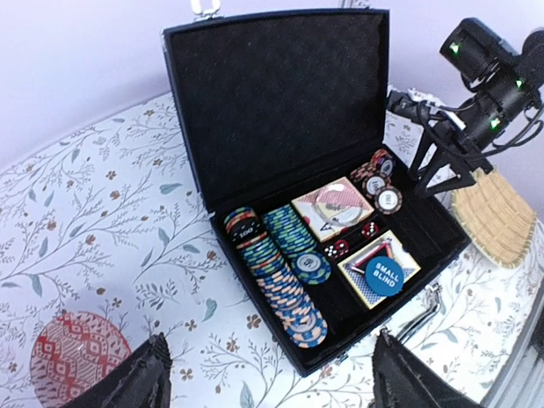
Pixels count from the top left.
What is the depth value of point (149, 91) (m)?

About 0.510 meters.

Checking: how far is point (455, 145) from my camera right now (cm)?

29.3 centimeters, roughly.

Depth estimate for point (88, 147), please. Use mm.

Around 428 millimeters.

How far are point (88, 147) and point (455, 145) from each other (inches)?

21.0 inches or so.

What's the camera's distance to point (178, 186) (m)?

Roughly 0.401 meters.

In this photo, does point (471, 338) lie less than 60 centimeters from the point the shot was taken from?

Yes.

